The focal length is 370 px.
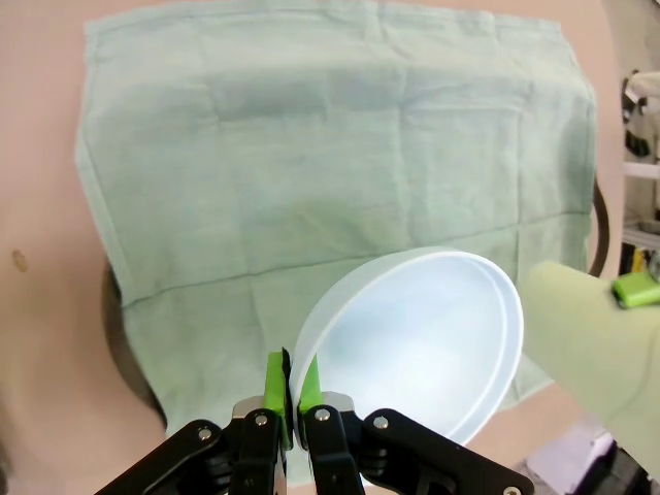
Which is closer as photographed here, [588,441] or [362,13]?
[362,13]

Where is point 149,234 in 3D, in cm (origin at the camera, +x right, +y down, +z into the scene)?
(-9.7, -1.2, 19.4)

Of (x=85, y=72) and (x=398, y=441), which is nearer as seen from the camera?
(x=398, y=441)

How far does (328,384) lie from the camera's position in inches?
6.23

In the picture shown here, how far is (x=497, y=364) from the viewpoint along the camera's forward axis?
0.520ft

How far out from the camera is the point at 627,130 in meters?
1.55

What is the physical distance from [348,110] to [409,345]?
0.14 meters

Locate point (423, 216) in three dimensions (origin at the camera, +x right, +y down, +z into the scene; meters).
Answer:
(0.071, -0.027, 0.254)

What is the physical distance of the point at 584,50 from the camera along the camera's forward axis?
0.28 meters

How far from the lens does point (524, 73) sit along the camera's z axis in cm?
24.2

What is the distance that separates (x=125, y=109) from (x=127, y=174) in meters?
0.04

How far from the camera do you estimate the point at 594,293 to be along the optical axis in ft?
0.54

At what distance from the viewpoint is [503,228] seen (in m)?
0.28

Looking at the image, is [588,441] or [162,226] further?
[588,441]

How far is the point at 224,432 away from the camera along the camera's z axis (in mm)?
101

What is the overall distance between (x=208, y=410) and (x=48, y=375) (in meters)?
0.13

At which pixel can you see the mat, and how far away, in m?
[308, 155], 0.220 m

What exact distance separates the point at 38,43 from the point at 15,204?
0.354ft
